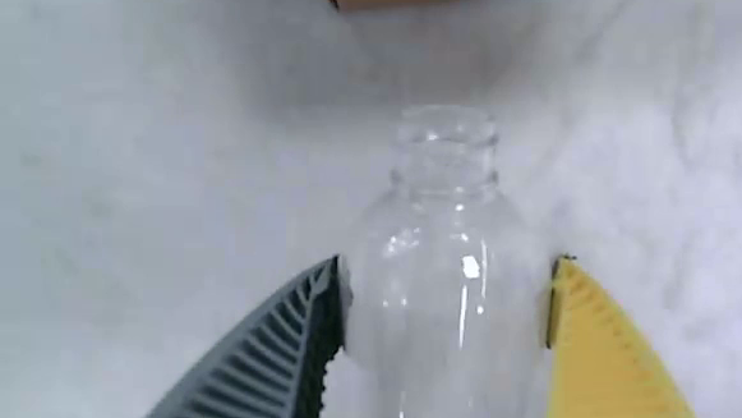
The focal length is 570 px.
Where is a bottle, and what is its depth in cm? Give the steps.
Pixel: (447, 356)
Edges: (353, 298), (537, 301)
Size in pixels = √((537 − 353)² + (301 − 298)²) = 184 px
Real size ≈ 3.9 cm
Distance = focal length × real size / size in pixels = 570 × 3.9 / 184 = 12.1 cm
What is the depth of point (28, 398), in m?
0.18
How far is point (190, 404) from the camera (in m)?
0.09
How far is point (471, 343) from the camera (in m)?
0.12
